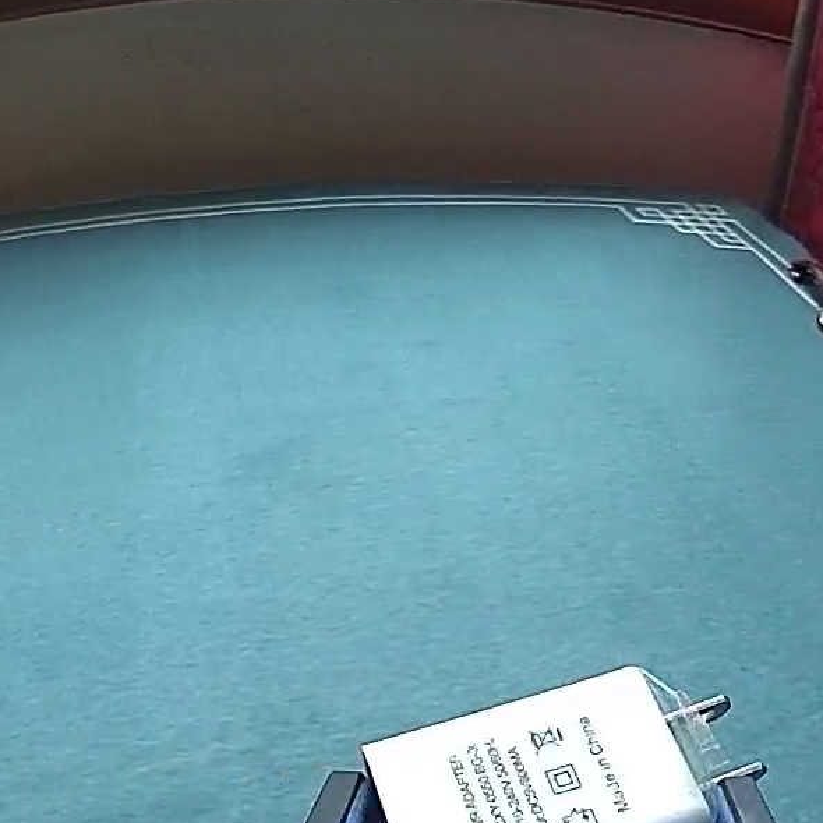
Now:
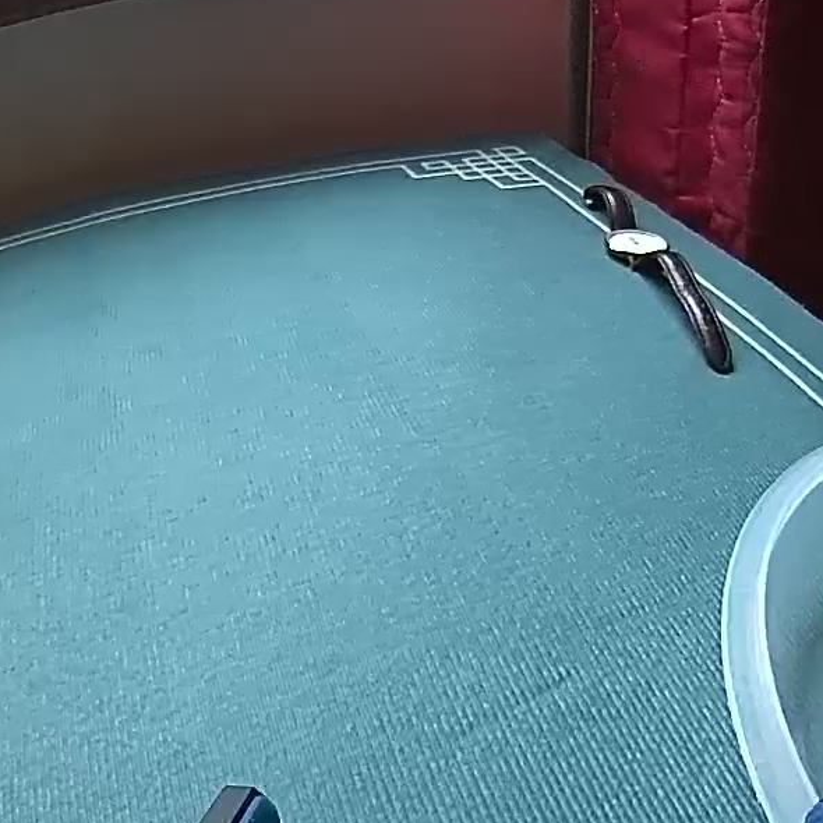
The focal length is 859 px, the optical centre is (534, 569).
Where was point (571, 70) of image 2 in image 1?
[781, 144]
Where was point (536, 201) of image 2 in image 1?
[748, 265]
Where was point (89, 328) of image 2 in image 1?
[353, 311]
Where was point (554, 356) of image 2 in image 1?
[793, 418]
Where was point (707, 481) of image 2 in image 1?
out of view
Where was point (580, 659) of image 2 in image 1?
out of view
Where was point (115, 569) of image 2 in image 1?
[433, 549]
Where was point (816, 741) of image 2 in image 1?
out of view
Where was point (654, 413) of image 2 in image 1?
out of view
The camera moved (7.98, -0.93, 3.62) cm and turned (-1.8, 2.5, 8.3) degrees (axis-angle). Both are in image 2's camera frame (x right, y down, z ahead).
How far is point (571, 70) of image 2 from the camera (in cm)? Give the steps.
Same point in image 1: (781, 144)
Lens distortion: too large to triangulate
Depth: about 48.6 cm
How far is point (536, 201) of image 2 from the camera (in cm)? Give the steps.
Same point in image 1: (748, 265)
Lens distortion: too large to triangulate
Depth: about 45.1 cm
